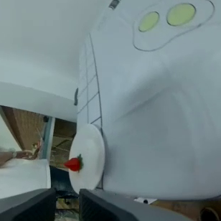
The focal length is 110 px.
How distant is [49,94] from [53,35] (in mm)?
388

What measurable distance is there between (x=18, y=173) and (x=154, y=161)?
60.2cm

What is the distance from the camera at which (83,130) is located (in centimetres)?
23.5

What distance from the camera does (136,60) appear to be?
0.175 metres

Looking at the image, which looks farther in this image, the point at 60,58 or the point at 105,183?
the point at 60,58

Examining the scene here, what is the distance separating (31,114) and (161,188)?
1.608 meters

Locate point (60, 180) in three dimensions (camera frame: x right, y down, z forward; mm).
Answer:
(-262, 399, 487)

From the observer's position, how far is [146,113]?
137mm

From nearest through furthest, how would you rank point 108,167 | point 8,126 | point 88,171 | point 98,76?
point 108,167 → point 88,171 → point 98,76 → point 8,126

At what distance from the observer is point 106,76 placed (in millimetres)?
240

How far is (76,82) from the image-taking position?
857 millimetres

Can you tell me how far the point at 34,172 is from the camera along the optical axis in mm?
403

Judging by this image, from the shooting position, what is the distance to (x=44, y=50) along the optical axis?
590mm

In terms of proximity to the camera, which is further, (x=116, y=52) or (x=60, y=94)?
(x=60, y=94)

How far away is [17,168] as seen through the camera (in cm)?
36.3

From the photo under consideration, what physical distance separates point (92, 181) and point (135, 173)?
9.2 centimetres

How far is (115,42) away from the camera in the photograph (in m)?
0.243

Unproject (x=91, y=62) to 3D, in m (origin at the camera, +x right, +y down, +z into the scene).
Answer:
(-0.052, -0.152, 0.341)

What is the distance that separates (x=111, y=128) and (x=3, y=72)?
0.848 m

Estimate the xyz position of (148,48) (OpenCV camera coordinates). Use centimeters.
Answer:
(5.9, -8.9, 15.9)

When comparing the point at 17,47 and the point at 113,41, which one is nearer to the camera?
the point at 113,41

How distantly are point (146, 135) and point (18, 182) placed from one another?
59.2 centimetres

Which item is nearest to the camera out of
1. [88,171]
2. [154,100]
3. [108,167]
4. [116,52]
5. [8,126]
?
[154,100]
